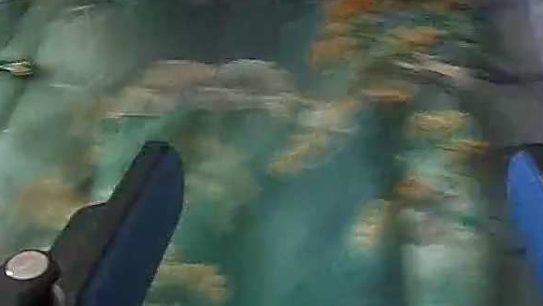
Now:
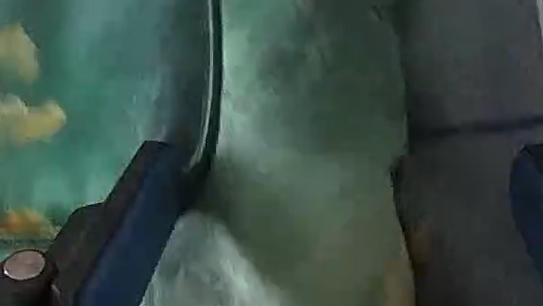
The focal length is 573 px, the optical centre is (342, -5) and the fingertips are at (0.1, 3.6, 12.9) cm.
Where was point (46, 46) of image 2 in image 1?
[237, 281]
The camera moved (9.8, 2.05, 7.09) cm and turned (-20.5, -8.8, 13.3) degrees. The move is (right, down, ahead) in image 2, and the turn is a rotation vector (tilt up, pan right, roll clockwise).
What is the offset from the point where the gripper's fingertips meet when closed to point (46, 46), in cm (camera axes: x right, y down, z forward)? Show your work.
Same point in image 1: (237, 281)
Lens distortion: too large to triangulate
Depth ≈ 14.1 cm
Right of the camera ≈ -8.1 cm
Down from the camera ≈ 1.4 cm
From the fingertips = (right, down, depth) - fingertips = (-8.1, 1.4, 14.1) - (0.1, 3.6, 12.9) = (-8.2, -2.2, 1.2) cm
Is that point where the fingertips would close? no
